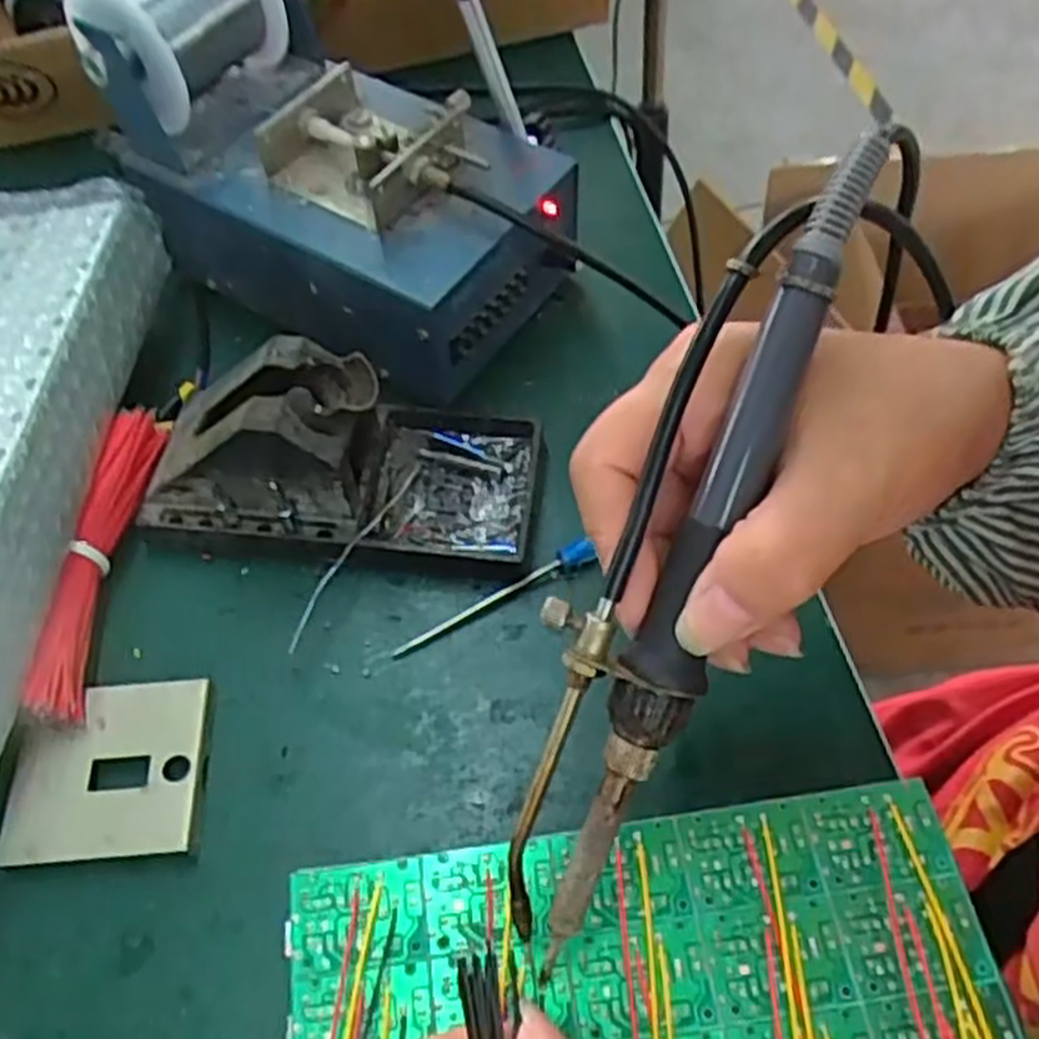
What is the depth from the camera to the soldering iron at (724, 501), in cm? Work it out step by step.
Edges: (881, 124), (520, 942)
Real span across the view ≈ 20.8 cm
Span in pixels = √((881 − 520)² + (942 − 124)²) = 894 px
Focal length ≈ 940 px
Depth = focal length × real span ÷ span in pixels = 940 × 20.8 ÷ 894 = 21.9 cm
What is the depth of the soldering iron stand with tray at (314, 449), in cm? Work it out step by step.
Edges: (169, 433), (542, 468)
Real span across the view ≈ 15.2 cm
Span in pixels = √((542 − 169)² + (468 − 433)²) = 375 px
Depth = focal length × real span ÷ span in pixels = 940 × 15.2 ÷ 375 = 38.1 cm
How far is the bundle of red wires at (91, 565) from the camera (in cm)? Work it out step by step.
Edges: (143, 408), (47, 718)
Real span across the view ≈ 12.6 cm
Span in pixels = √((143 − 47)² + (718 − 408)²) = 325 px
Depth = focal length × real span ÷ span in pixels = 940 × 12.6 ÷ 325 = 36.4 cm
